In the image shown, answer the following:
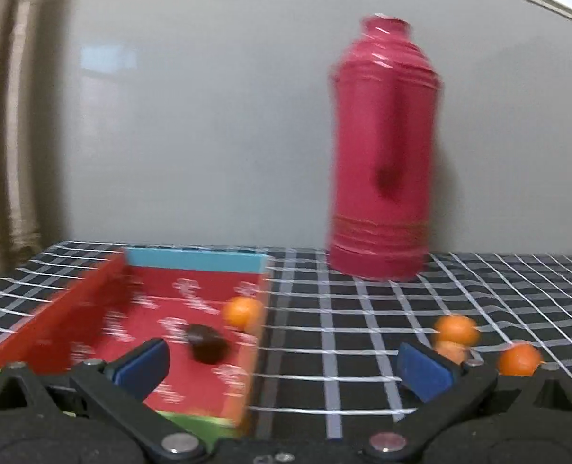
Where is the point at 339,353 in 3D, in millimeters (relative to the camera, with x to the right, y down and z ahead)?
(48, 107, 295)

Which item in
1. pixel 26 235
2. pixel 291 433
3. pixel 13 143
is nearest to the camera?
pixel 291 433

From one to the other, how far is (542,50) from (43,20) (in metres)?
1.042

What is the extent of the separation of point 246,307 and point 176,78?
449 mm

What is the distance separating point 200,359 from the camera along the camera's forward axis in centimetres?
26.7

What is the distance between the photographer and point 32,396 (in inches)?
2.42

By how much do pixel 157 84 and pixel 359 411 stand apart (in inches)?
23.27

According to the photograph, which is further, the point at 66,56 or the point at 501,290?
the point at 66,56

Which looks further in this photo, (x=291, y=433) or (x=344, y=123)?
(x=344, y=123)

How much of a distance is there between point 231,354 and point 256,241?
1.122 ft

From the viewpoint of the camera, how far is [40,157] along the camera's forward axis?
59.8cm

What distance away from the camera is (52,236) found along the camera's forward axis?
63.5 centimetres

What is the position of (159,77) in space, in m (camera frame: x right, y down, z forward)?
(-0.224, -0.280, 0.559)

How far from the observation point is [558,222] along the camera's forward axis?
567 mm

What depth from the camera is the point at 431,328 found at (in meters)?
0.333

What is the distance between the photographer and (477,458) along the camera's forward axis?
0.046 m

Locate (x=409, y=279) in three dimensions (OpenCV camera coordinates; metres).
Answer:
(0.171, 0.064, 0.460)

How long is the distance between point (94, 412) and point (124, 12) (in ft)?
2.333

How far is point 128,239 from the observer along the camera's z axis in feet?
2.058

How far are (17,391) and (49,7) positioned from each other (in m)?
0.839

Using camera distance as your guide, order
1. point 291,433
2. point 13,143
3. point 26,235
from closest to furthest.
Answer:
1. point 291,433
2. point 13,143
3. point 26,235

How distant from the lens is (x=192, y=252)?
0.371m
